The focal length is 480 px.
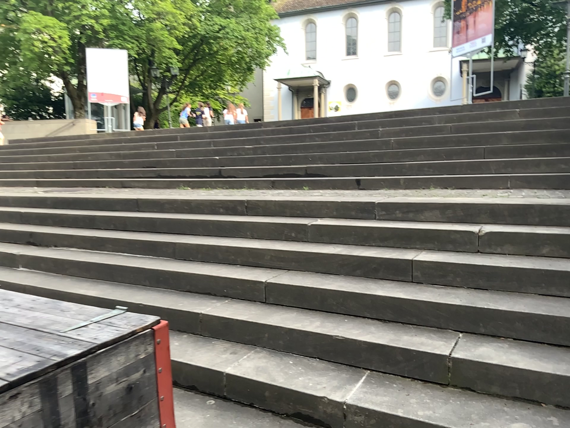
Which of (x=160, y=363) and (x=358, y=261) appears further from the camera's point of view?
(x=358, y=261)

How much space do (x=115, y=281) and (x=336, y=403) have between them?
83.0 inches

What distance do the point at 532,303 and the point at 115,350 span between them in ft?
6.42

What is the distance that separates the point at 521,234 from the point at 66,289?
10.6 feet

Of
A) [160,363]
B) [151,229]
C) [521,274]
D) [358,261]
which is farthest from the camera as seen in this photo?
[151,229]

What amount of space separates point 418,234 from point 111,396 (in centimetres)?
231

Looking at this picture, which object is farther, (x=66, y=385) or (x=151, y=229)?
(x=151, y=229)

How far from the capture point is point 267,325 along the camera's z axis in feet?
8.77

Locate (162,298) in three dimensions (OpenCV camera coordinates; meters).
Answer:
(-0.78, 0.56, 3.17)

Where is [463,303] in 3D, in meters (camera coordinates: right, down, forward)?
(0.94, 0.46, 2.45)

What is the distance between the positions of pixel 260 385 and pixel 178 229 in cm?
212

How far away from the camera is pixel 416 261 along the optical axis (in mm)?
2904

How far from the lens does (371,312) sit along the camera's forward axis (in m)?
2.63

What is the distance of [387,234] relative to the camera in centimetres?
327

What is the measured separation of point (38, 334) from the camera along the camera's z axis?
1.44 metres

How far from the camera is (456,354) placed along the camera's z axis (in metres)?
2.20

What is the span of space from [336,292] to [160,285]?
1292 mm

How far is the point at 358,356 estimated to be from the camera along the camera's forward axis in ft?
7.89

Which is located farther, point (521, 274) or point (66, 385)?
point (521, 274)

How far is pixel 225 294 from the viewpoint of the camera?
313cm

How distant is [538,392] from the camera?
6.61 feet

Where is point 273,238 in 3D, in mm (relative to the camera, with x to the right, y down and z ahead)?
(-49, 186, 3641)

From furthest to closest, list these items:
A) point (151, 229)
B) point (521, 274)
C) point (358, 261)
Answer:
1. point (151, 229)
2. point (358, 261)
3. point (521, 274)
